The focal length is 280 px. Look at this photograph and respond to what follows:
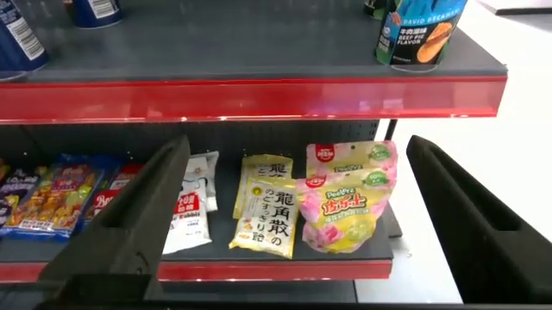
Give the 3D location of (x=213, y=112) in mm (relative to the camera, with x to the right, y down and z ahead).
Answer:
(-62, -44, 279)

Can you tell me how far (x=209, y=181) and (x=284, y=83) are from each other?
47.5cm

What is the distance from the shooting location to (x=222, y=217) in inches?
25.76

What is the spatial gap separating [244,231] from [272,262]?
0.284 feet

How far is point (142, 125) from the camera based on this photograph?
2.329 ft

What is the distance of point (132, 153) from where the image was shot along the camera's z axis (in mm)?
778

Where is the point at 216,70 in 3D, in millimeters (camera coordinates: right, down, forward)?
(-59, -86, 279)

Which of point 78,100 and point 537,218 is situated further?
point 537,218

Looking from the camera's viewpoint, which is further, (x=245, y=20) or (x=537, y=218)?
(x=537, y=218)

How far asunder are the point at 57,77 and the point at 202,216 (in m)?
0.411

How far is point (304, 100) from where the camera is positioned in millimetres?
275

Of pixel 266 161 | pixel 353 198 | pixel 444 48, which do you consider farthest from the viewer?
pixel 266 161

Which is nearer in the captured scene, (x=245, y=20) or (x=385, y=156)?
(x=245, y=20)

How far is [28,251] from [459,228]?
808 mm

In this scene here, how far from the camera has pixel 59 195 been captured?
2.203 feet

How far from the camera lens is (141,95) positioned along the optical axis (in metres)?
0.276

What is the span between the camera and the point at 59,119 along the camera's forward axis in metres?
0.289

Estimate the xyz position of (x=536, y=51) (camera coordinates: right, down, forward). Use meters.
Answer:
(2.063, -0.845, 2.259)

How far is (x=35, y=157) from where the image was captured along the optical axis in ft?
2.568

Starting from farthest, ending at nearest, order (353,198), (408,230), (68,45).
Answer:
(408,230), (353,198), (68,45)

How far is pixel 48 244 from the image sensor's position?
61.6cm

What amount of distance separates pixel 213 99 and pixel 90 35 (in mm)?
229

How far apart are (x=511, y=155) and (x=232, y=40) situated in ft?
6.199
